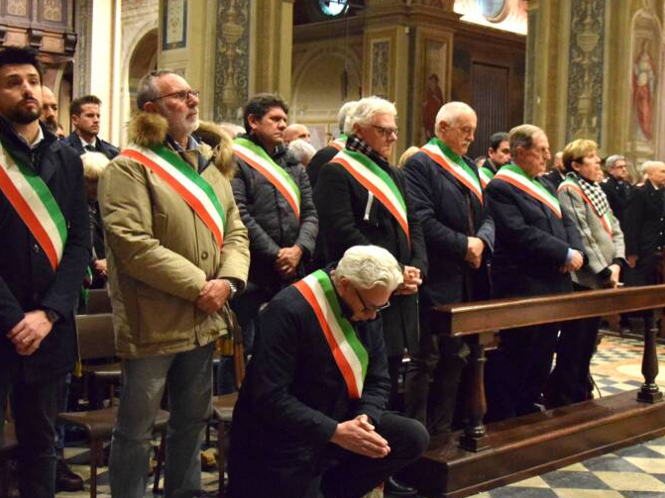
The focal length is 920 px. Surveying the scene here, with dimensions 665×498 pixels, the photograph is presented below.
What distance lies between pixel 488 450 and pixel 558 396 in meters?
1.32

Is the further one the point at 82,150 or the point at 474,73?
the point at 474,73

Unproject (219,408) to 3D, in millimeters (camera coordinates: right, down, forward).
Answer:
(-477, 675, 3958)

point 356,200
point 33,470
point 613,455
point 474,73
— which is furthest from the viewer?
point 474,73

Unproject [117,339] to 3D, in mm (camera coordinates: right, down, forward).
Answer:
(-765, 321, 3350)

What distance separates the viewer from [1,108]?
305cm

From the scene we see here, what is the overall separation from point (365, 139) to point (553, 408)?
224 centimetres

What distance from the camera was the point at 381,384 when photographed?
355cm

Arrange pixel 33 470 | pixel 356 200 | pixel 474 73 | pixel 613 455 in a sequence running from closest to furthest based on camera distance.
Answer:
pixel 33 470, pixel 356 200, pixel 613 455, pixel 474 73

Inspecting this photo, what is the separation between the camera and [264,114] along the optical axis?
448 centimetres

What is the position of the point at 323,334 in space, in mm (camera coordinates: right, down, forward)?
(-31, 308, 3352)

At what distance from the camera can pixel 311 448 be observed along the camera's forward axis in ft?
11.0

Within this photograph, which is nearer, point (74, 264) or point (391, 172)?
point (74, 264)

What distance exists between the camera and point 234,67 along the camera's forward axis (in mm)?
12102

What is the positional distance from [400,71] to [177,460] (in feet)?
41.6

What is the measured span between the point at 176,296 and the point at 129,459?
0.60 meters

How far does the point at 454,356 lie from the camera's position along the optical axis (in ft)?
14.6

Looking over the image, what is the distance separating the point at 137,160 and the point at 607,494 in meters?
2.64

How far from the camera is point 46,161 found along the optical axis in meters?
3.11

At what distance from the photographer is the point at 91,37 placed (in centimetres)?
1753

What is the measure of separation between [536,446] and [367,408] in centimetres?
146

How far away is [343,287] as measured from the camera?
10.9 ft

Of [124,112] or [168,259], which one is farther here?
[124,112]
